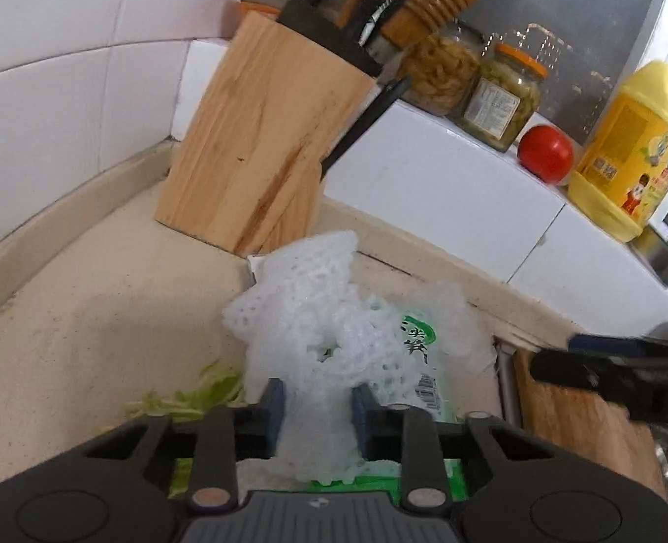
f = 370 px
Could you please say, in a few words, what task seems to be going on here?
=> Picking up packaging from a kitchen counter
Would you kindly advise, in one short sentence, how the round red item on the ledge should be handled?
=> Grip it gently so that it doesn't get bruised or roll off the ledge.
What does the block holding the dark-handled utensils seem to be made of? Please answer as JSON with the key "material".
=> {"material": "wood"}
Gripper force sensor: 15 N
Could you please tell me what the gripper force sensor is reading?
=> The gripper force sensor is reading 15 N.
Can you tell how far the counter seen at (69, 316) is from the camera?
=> I'd say 8.6 inches.
